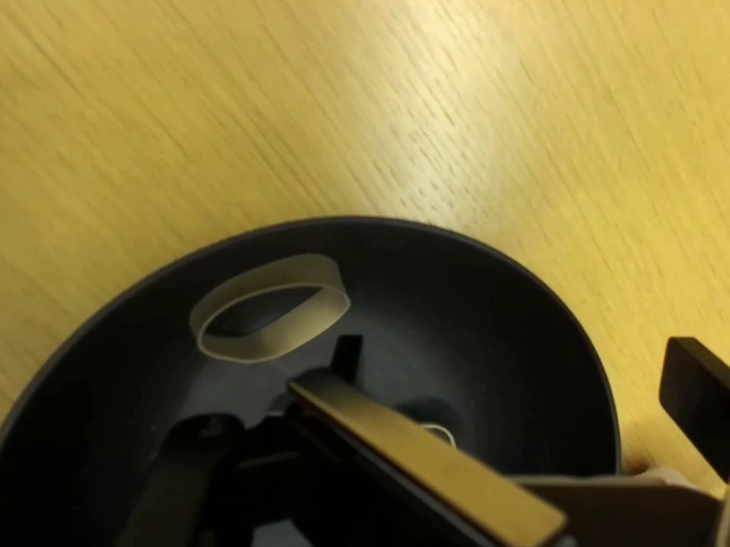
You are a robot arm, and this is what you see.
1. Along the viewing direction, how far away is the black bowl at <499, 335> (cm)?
~20.3 cm.
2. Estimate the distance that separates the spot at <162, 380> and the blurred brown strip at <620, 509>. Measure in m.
~0.145 m.
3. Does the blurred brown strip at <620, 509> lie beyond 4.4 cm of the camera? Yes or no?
Yes.
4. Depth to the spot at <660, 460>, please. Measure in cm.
~25.8 cm.
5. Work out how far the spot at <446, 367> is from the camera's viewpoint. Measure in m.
~0.212 m.
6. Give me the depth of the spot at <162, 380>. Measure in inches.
~7.3 in.
